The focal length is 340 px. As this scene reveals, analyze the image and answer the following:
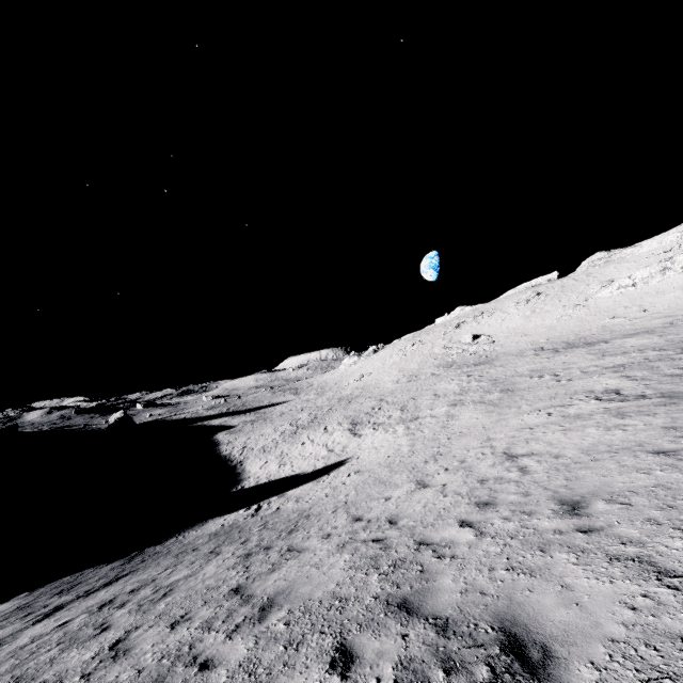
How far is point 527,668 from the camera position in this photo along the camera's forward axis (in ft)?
10.3

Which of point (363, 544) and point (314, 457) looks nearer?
point (363, 544)

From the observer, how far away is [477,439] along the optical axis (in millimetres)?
16234

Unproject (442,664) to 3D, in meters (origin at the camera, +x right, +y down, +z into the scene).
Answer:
(1.03, 3.28, 3.47)

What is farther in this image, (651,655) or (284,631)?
(284,631)

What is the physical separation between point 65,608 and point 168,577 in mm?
2631

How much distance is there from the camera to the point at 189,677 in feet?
14.4

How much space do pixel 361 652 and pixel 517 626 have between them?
70.1 inches

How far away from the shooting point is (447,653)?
11.8ft

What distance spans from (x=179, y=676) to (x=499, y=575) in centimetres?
452

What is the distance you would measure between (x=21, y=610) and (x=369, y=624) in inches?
485

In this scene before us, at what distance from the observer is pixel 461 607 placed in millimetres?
4348

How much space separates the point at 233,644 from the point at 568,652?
432cm

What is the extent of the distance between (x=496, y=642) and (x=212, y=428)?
202 ft

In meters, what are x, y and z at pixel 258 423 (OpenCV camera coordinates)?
(-12.45, 12.29, 51.41)

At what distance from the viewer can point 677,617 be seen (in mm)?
3221

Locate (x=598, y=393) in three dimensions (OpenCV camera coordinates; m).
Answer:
(12.40, 2.50, 16.50)

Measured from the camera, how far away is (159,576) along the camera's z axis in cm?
1027

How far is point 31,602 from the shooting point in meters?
10.9

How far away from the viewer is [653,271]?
1649 inches

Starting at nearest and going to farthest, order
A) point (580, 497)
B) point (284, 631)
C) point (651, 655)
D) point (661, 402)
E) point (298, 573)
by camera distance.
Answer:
point (651, 655)
point (284, 631)
point (580, 497)
point (298, 573)
point (661, 402)

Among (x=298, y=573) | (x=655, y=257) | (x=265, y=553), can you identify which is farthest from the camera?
(x=655, y=257)

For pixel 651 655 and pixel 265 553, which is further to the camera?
pixel 265 553
